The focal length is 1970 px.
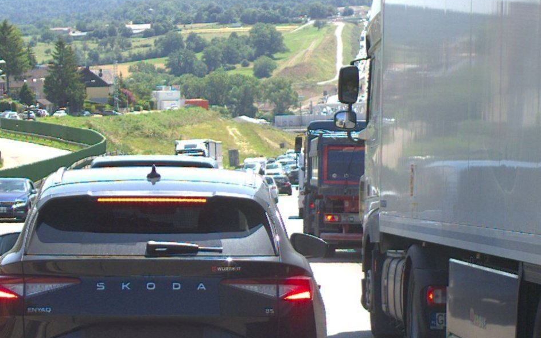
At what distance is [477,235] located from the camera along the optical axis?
42.4 feet

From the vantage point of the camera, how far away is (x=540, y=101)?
10.8 metres

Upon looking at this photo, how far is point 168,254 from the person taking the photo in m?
9.54

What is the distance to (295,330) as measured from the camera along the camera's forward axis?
9427 mm

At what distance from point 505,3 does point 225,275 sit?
336 cm

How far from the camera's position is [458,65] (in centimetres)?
1422

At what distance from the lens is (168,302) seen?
9330 millimetres

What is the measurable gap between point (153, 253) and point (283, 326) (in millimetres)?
1969

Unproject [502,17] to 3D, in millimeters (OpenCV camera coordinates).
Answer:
(1411, -916, 12027)

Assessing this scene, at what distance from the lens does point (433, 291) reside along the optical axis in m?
15.7

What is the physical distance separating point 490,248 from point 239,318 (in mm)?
3317

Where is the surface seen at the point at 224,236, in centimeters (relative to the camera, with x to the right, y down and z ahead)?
(-23, 33, 952)

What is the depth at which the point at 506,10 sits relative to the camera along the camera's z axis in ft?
39.3

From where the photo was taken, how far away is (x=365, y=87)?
20.2 meters

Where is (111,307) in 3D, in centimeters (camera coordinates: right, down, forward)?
(-75, 66, 931)
